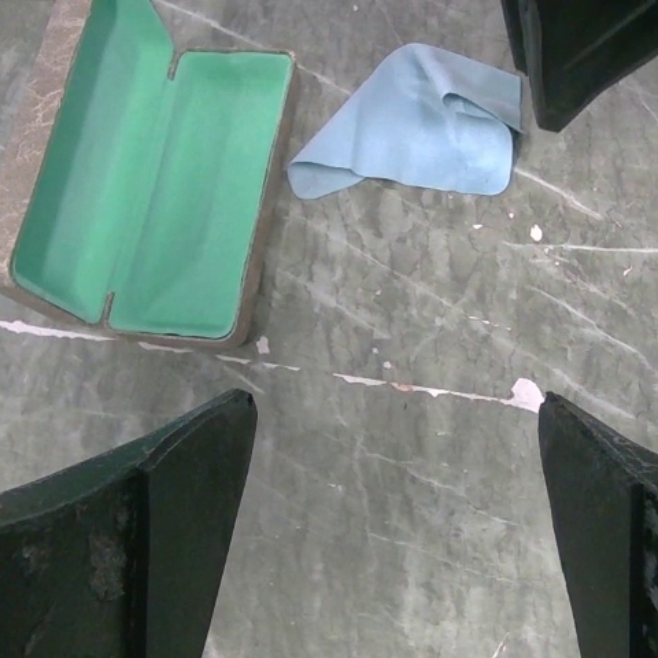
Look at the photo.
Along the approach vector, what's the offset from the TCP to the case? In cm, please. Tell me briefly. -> Something like 17.1 cm.
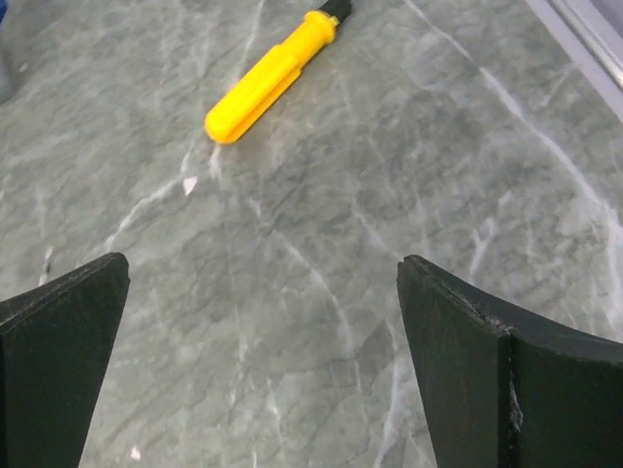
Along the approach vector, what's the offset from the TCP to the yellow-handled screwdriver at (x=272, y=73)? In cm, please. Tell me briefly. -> Something like 11.5 cm.
